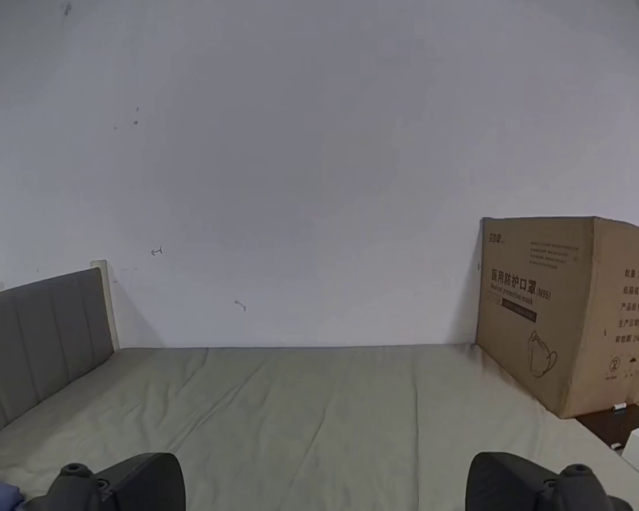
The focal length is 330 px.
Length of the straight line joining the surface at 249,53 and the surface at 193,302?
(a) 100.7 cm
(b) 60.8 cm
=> (a)
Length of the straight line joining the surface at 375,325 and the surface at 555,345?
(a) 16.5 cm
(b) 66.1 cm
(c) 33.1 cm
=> (b)
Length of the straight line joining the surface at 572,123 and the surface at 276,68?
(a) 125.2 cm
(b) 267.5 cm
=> (a)
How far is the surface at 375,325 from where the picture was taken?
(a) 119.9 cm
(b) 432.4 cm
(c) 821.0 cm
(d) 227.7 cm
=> (a)
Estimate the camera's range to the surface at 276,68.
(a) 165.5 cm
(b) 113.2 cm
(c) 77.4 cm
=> (b)
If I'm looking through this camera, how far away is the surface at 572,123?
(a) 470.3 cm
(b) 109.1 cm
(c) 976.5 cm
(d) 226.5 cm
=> (b)
